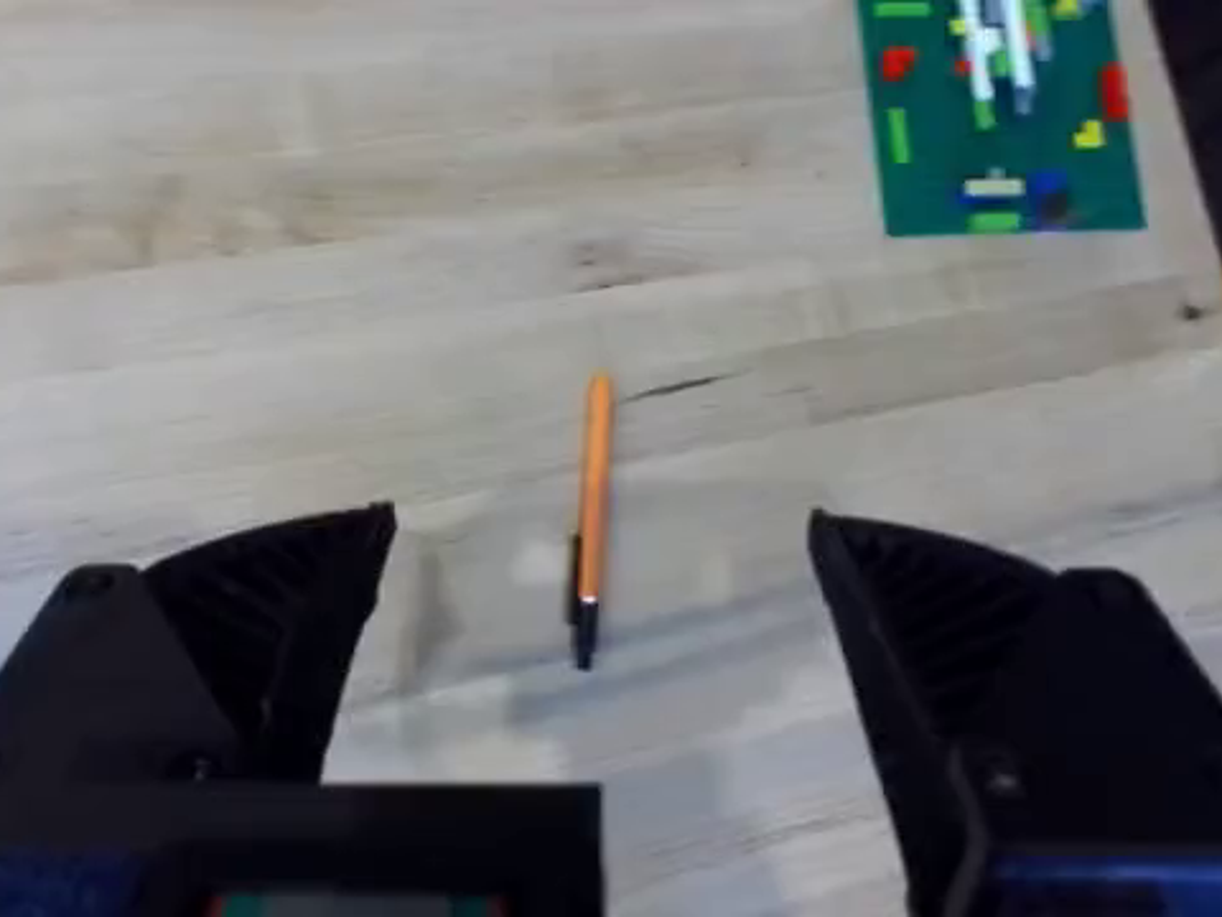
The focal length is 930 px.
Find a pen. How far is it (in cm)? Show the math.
Pixel: (591, 518)
Edge pixels: (578, 668), (604, 376)
Size in the image = √((604 - 578)² + (668 - 376)²) = 293 px
Real size ≈ 14.4 cm
Distance = focal length × real size / size in the image = 930 × 14.4 / 293 = 45.7 cm
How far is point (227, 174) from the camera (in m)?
0.462
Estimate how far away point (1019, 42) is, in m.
0.533
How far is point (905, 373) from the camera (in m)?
0.505
